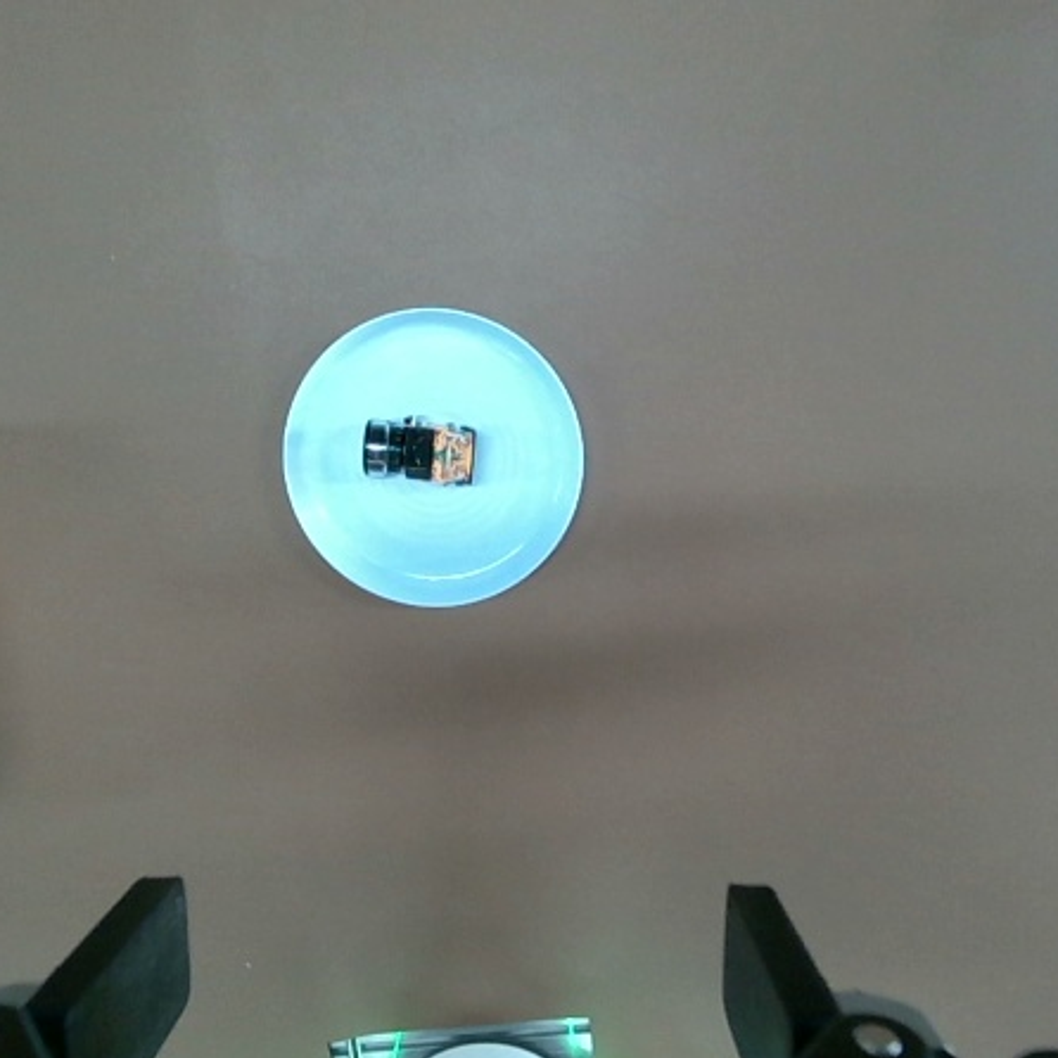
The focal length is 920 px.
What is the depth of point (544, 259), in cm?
55.4
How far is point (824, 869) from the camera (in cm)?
65.8
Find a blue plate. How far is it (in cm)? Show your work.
Position in the image: (421, 544)
Edges: (285, 457), (582, 457)
Size in the image = 582 - 285 = 297 px
Physical size: about 18.3 cm
Depth = focal length * physical size / size in the image = 920 * 18.3 / 297 = 56.7 cm
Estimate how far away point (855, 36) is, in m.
0.526
